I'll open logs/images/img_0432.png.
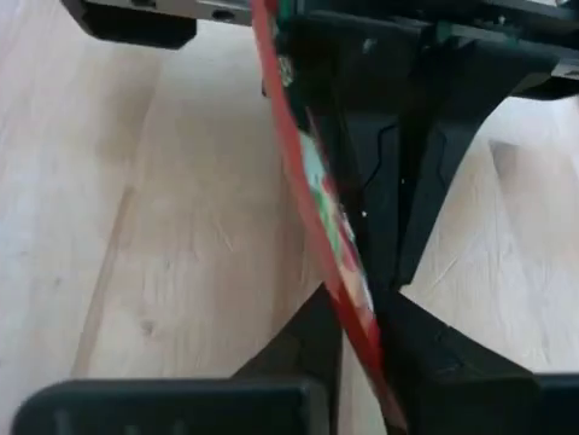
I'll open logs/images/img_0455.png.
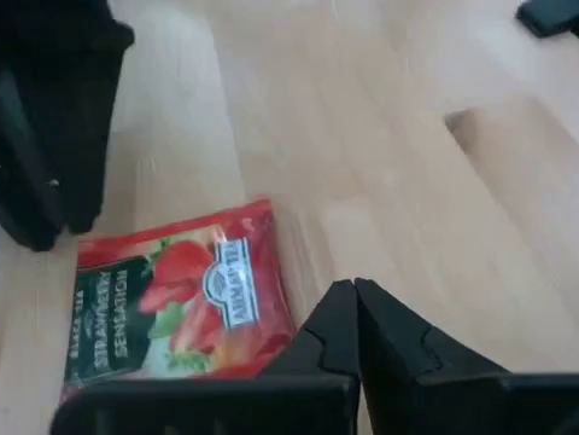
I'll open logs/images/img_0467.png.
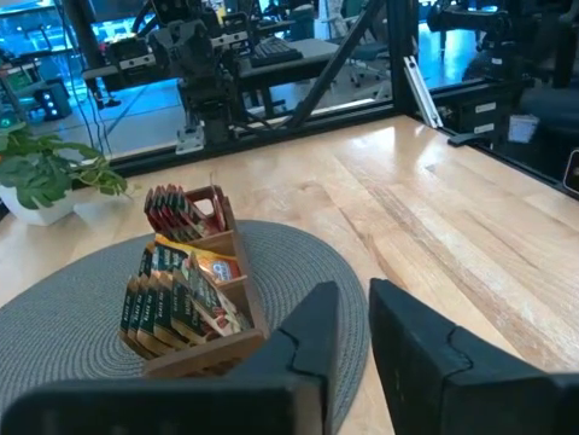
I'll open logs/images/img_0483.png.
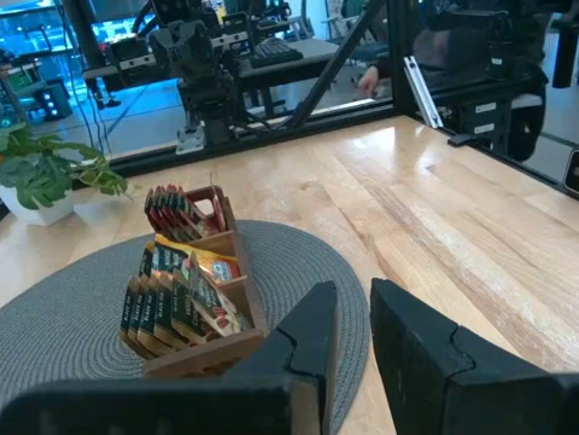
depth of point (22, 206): 52.4 centimeters
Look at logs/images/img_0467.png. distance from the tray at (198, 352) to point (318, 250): 18.7 centimeters
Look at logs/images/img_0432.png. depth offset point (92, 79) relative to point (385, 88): 4.5 centimeters
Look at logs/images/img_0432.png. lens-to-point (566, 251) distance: 15.0 centimeters
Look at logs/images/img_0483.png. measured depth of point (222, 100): 70.2 centimeters
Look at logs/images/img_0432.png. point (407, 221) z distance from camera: 10.1 centimeters
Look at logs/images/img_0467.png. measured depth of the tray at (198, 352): 23.3 centimeters
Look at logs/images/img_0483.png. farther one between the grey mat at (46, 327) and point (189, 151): point (189, 151)
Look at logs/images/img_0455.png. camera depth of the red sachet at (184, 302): 13.9 centimeters
